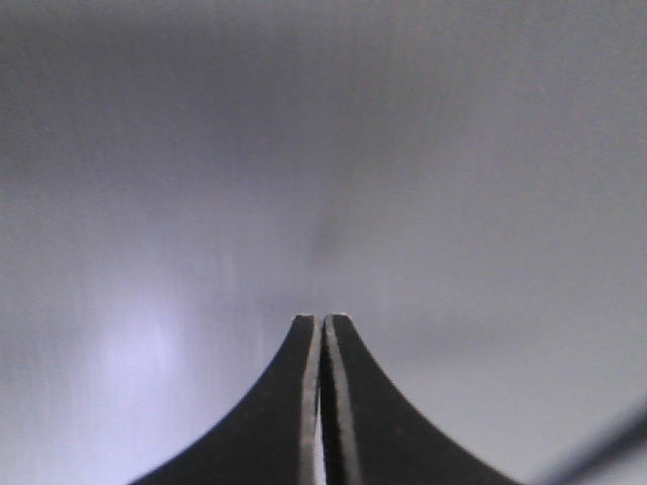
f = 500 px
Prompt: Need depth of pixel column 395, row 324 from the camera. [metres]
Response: Around 0.161 m

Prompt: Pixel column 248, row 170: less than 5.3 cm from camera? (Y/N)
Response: N

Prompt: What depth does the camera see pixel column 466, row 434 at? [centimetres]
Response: Around 22.0 cm

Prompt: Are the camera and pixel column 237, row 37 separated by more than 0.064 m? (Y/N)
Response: Y

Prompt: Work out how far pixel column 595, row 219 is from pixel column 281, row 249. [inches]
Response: Around 3.6 in

